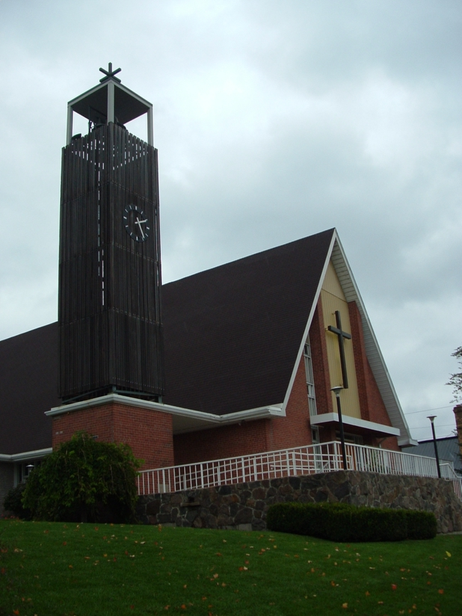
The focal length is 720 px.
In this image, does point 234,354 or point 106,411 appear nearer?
point 106,411

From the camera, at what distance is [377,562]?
1234 centimetres

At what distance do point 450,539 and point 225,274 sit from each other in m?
15.0

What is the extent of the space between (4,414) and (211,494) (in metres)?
13.1

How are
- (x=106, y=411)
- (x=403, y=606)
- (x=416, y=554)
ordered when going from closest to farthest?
(x=403, y=606) → (x=416, y=554) → (x=106, y=411)

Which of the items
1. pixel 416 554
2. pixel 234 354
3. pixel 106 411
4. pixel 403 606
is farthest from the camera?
pixel 234 354

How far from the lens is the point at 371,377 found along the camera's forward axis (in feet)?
92.7

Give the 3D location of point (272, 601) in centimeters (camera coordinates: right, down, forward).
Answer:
(57, 397, 976)

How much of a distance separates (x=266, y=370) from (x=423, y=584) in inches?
455

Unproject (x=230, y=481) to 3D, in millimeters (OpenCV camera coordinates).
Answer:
(-24, 4698, 19500)

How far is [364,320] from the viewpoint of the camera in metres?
28.0

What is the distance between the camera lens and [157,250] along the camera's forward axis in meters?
22.5

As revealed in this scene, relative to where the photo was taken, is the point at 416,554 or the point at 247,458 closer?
the point at 416,554

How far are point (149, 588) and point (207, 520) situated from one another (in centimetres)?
778

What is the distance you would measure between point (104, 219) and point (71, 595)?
45.5 feet

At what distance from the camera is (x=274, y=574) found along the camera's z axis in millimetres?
10906

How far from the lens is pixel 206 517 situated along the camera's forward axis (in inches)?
687

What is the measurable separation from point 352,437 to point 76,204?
42.7 ft

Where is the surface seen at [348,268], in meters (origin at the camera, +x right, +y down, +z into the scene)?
(4.39, -1.48, 27.02)

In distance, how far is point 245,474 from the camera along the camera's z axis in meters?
19.4

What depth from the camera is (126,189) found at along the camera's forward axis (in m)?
22.1

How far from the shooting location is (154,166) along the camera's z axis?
76.9 feet

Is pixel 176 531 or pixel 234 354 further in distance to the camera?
pixel 234 354
